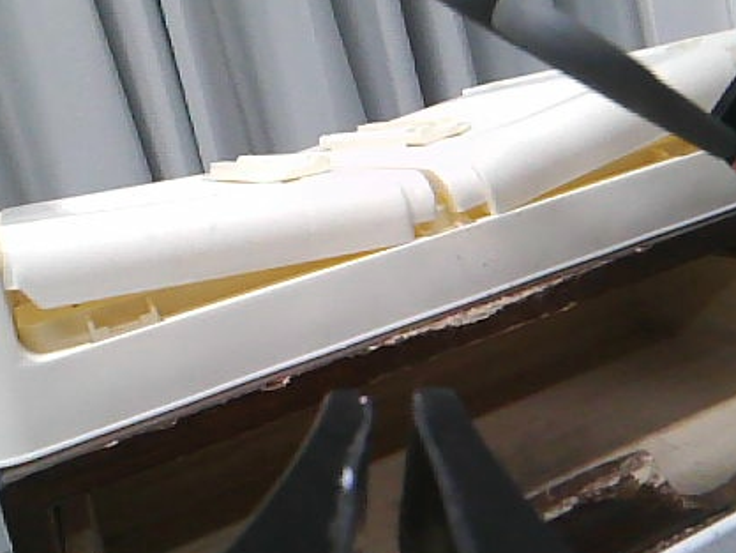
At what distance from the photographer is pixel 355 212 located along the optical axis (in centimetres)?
29.7

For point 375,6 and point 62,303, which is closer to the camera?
point 62,303

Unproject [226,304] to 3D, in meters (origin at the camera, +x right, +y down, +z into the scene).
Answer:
(-0.045, 0.009, 0.281)

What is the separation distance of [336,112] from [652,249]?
531mm

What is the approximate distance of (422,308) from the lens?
1.005 feet

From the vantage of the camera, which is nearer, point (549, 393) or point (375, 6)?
point (549, 393)

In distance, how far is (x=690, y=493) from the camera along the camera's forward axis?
0.22 metres

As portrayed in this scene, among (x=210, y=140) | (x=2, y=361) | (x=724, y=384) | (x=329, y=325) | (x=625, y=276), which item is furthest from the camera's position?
(x=210, y=140)

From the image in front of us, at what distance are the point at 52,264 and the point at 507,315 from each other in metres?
0.15

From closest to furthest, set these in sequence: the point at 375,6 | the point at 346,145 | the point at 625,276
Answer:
the point at 625,276, the point at 346,145, the point at 375,6

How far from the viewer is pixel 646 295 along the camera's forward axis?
1.531ft

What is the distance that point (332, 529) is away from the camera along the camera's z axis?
0.08 m

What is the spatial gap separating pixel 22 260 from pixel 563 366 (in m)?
0.29

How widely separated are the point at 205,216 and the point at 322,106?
567 millimetres

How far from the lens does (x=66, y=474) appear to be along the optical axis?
0.26m

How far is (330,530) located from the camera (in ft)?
0.26

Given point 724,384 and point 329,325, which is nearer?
point 329,325

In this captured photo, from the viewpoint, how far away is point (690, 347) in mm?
440

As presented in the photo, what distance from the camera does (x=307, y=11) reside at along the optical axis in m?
0.80

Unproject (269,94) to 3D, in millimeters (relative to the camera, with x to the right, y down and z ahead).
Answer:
(-95, -175, 829)

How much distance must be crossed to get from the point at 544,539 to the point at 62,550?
21.7 centimetres

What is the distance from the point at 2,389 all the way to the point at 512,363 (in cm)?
26.3

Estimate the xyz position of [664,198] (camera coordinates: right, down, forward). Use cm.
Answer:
(11.7, -3.1, 34.1)
